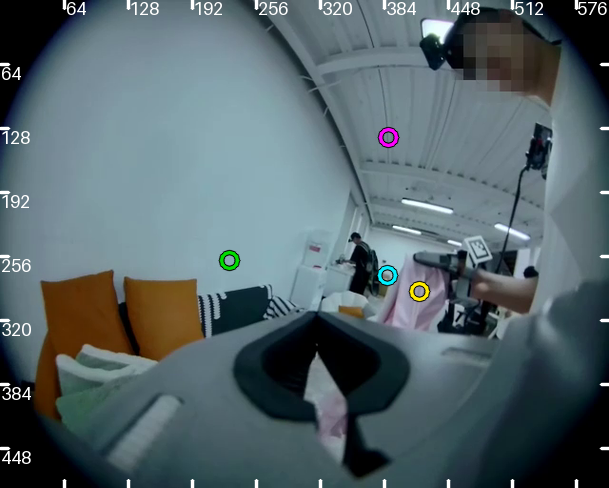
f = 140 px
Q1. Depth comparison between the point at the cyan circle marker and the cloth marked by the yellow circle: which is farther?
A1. point at the cyan circle marker

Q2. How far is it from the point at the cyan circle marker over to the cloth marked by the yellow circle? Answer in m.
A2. 5.12

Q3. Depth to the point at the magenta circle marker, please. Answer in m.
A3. 1.67

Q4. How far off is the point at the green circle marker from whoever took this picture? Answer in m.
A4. 0.95

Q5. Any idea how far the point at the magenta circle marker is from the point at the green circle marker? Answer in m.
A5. 2.52

